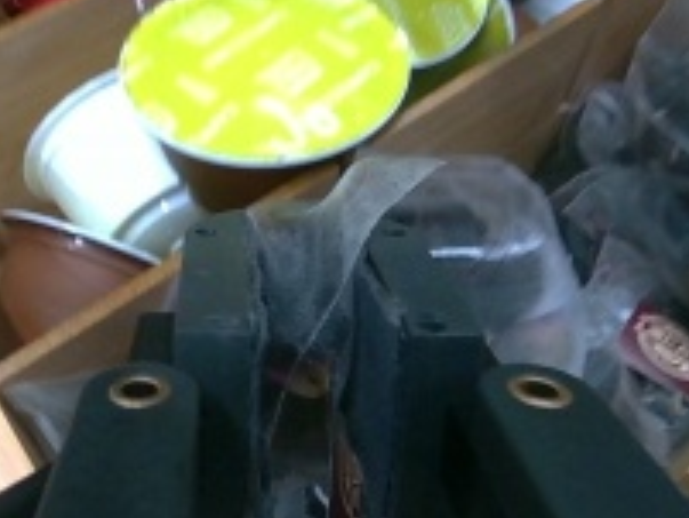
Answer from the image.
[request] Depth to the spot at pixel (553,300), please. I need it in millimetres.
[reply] Somewhere near 135 mm.
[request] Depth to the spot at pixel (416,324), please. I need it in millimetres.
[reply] Somewhere near 78 mm.
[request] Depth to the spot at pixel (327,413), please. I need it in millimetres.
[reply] Somewhere near 95 mm.
